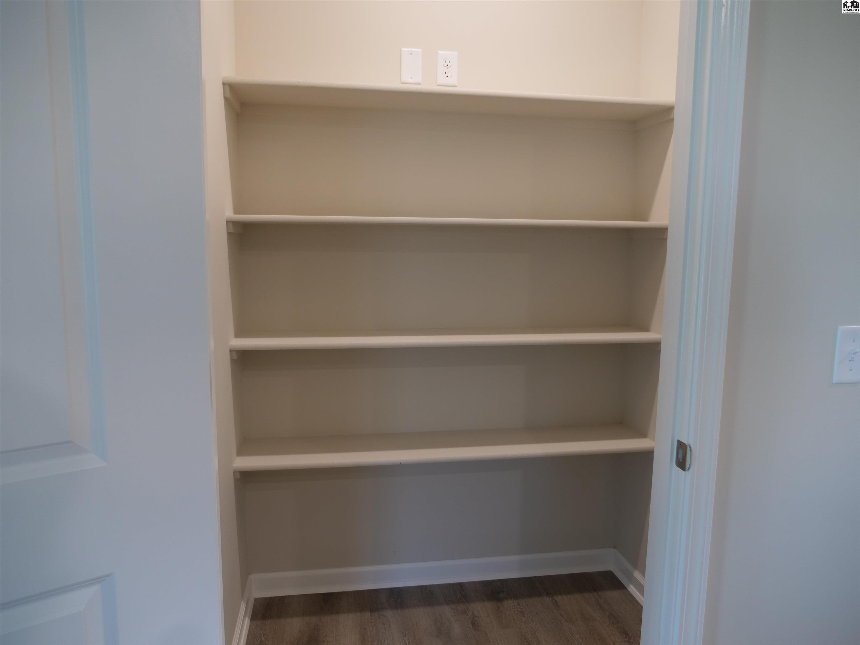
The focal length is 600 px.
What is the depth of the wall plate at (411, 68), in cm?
211.9
